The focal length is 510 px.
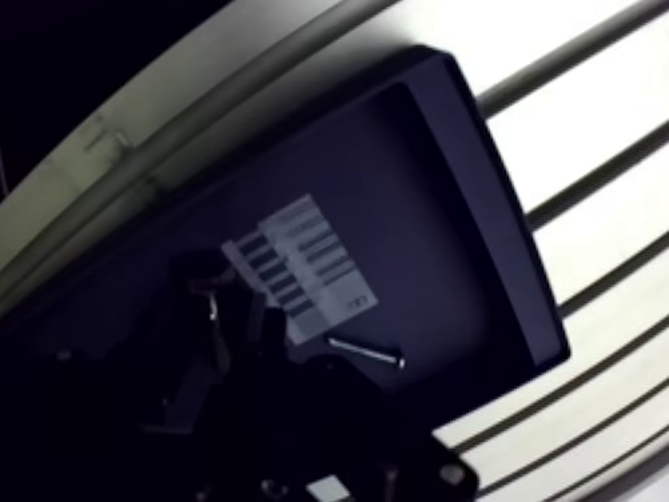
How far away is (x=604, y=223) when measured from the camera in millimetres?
191

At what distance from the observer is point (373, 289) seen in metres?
0.185

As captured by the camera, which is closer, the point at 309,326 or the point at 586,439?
the point at 309,326

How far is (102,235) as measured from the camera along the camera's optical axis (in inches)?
6.80

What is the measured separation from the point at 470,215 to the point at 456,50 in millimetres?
55

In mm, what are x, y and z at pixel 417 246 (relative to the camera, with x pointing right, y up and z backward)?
(29, 2, -179)

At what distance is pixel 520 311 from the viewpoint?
169mm

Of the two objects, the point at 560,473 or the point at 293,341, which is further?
the point at 560,473

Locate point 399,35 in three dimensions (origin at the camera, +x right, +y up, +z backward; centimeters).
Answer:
(2.1, 6.9, -15.2)

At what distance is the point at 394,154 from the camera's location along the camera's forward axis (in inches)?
6.42

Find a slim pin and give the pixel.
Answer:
(365, 353)

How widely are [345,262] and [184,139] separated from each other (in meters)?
0.070

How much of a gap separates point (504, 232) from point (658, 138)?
0.097m

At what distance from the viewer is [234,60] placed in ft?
0.495

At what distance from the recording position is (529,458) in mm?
255

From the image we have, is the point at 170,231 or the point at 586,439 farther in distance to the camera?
the point at 586,439

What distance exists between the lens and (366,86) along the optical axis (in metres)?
0.134

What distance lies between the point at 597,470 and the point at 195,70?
0.319 metres
